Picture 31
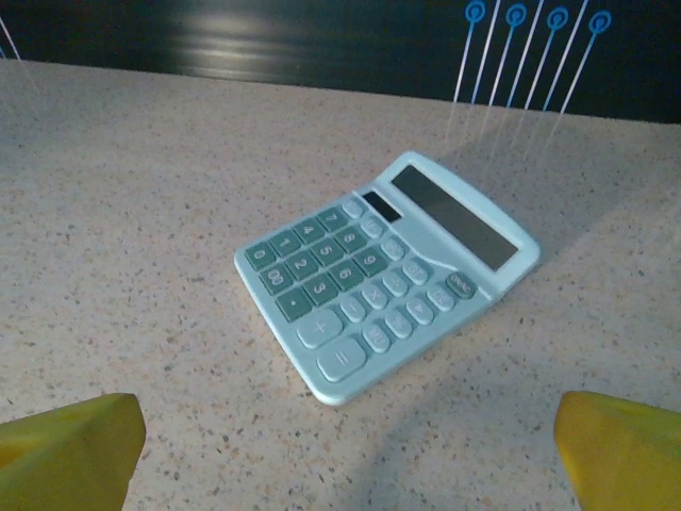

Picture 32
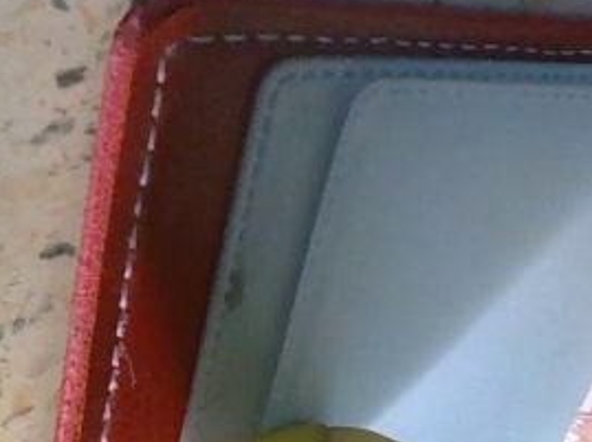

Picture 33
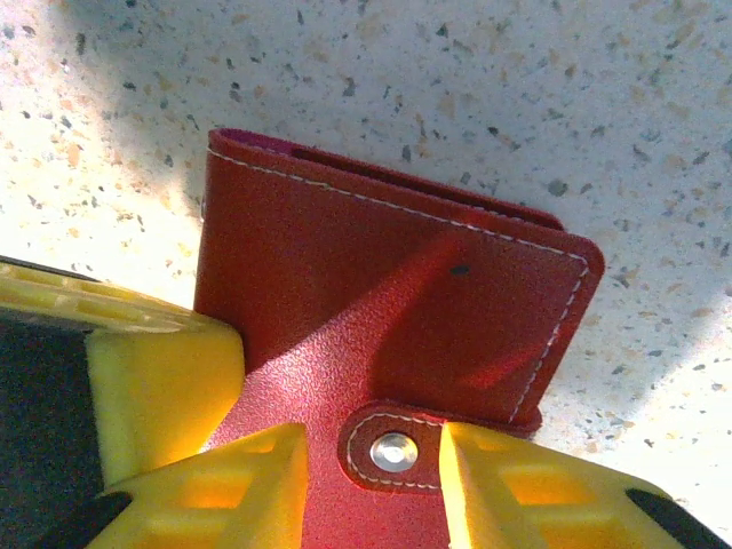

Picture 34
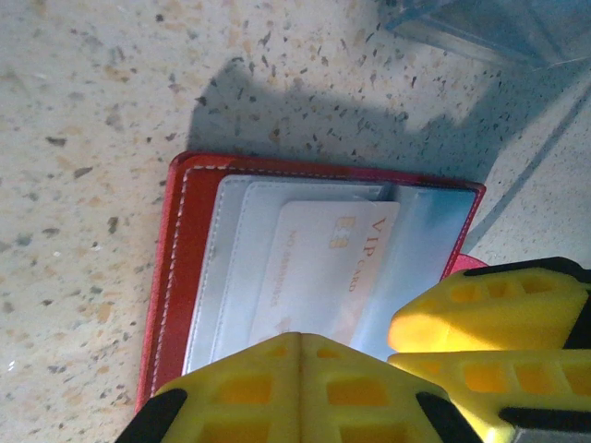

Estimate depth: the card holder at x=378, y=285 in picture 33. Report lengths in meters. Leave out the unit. 0.084
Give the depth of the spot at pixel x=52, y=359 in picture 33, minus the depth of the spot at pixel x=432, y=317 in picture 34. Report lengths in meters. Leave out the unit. -0.067
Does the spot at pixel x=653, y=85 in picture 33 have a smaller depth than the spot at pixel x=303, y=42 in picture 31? yes
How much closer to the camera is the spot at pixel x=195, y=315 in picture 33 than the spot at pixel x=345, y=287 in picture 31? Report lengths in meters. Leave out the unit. 0.135
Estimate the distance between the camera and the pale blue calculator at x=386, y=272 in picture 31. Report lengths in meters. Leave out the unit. 0.237
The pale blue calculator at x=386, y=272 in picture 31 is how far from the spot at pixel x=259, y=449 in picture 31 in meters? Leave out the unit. 0.113
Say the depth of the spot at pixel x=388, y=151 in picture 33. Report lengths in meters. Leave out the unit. 0.092
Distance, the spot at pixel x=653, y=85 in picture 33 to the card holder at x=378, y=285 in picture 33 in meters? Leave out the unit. 0.061
